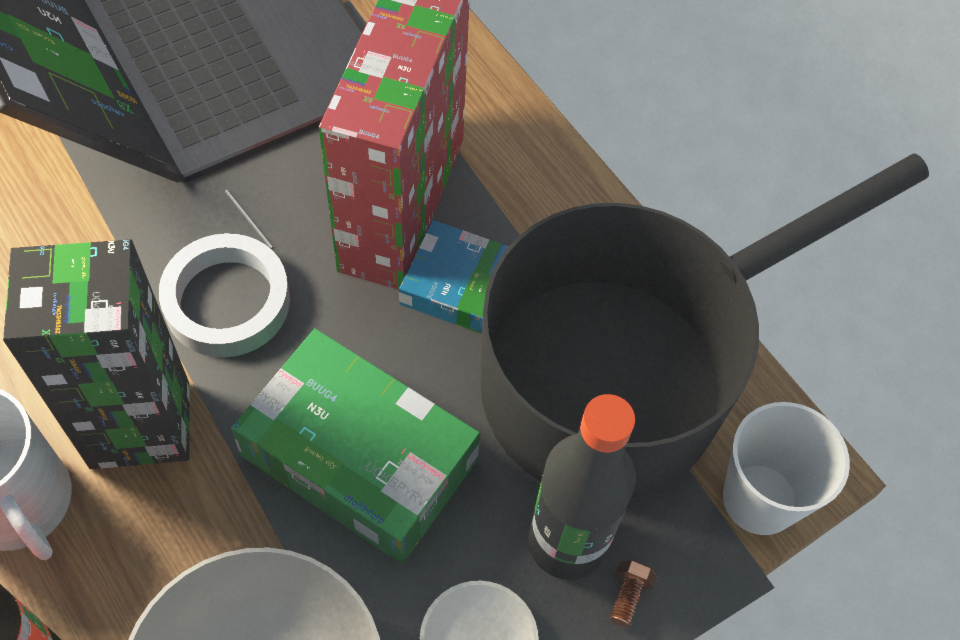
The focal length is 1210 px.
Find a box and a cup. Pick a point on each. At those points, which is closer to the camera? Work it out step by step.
Box: pixel (394, 134), depth: about 83.6 cm
Cup: pixel (783, 467), depth: about 93.2 cm
Comparison: 83.6 < 93.2
Closer: box
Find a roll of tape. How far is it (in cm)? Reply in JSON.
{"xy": [208, 257], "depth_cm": 99.9}
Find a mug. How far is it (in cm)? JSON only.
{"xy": [28, 482], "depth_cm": 82.9}
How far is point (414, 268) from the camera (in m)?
0.985
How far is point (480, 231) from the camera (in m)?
1.038
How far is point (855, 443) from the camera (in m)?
1.909
